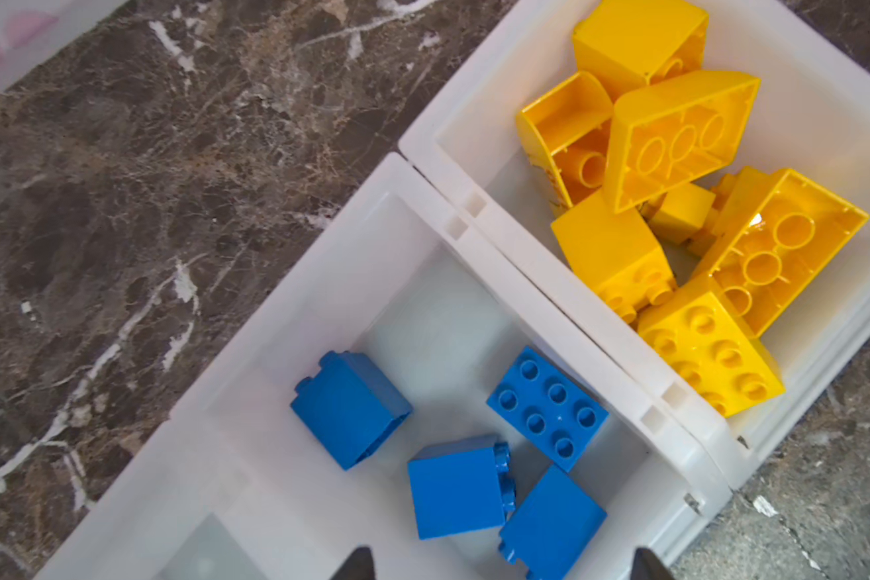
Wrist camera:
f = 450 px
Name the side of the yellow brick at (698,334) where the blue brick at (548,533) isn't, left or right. Right
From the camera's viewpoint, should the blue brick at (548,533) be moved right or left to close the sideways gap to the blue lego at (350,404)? Left
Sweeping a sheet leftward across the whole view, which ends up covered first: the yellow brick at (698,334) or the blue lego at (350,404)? The yellow brick
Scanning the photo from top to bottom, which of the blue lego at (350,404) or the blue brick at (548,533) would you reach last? The blue brick
